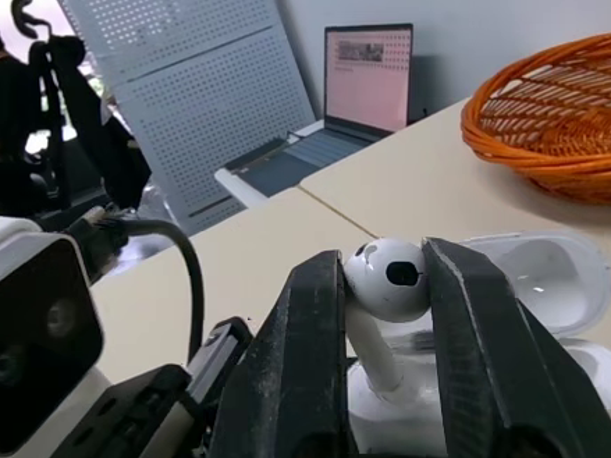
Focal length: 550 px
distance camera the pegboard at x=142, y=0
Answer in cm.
130
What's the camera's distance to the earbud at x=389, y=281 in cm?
10
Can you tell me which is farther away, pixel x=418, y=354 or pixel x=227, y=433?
pixel x=418, y=354
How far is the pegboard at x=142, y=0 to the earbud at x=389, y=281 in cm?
138
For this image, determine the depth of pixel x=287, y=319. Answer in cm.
8
